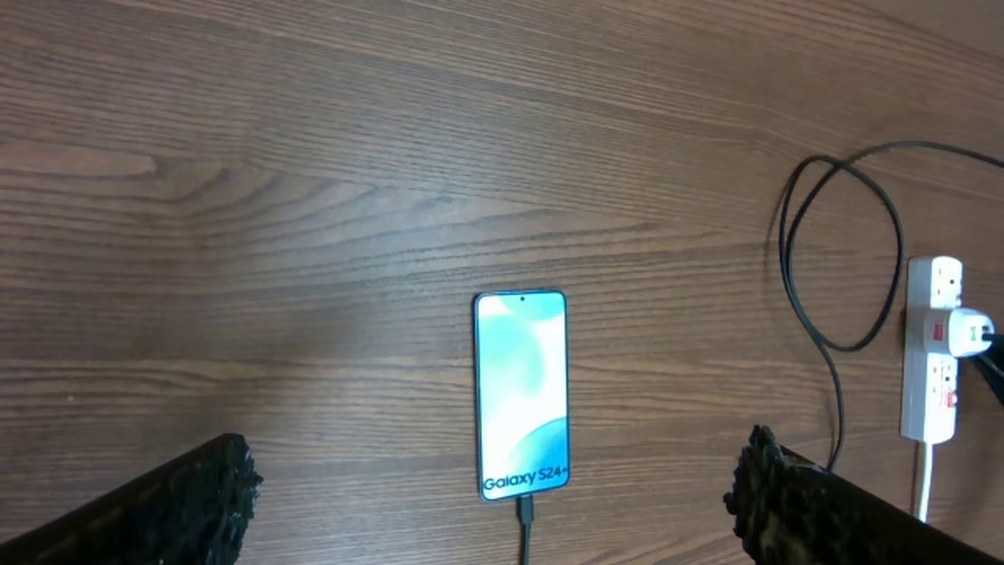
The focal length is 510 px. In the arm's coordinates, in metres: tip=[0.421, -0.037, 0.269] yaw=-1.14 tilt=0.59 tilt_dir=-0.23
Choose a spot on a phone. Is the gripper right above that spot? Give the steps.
Phone: pixel (521, 324)
Going straight down, the gripper lands at: (347, 329)
Gap right in the picture: about 0.127 m
Gap up in the picture: about 0.002 m
Picture right, in the arm's axes = (cos(yaw), sin(yaw)) = (cos(-1.14), sin(-1.14)) = (0.418, -0.909)
Picture up, in the arm's axes = (-sin(yaw), cos(yaw)) = (0.909, 0.418)
Move = gap right * picture right + gap up * picture up = 0.127 * (0.418, -0.909) + 0.002 * (0.909, 0.418) = (0.055, -0.115) m
Goal = tip + move = (0.421, -0.037) + (0.055, -0.115) = (0.476, -0.152) m
Length of the move = sqrt(0.055^2 + (-0.115)^2) = 0.127 m
Lined up (within 0.02 m)? 0.127 >= 0.02, so no
